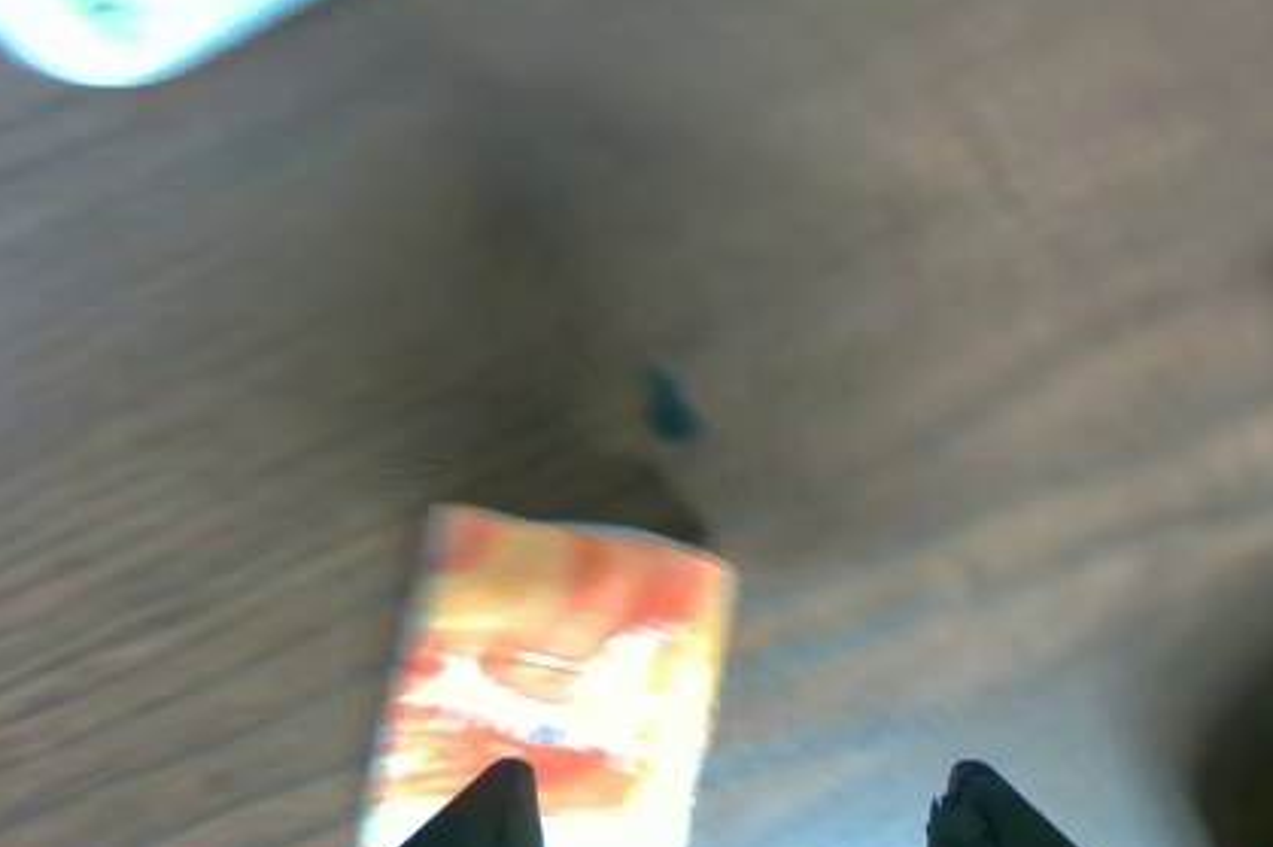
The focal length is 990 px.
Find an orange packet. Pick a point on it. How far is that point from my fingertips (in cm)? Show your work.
Where the fingertips would meet: pixel (718, 815), depth ≈ 9.5 cm
Orange packet: pixel (575, 614), depth ≈ 16.9 cm
Ahead = object depth - fingertip depth = 16.9 - 9.5 = 7.4 cm
Right of the fingertips ≈ -2.5 cm
Down from the fingertips ≈ -0.8 cm
Straight-line distance = sqrt(ahead^2 + right^2 + down^2) = sqrt(7.4^2 + (-2.5)^2 + (-0.8)^2) = 7.9 cm
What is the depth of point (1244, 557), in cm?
20.0
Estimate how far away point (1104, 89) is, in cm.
21.2
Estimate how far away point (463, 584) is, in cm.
17.0
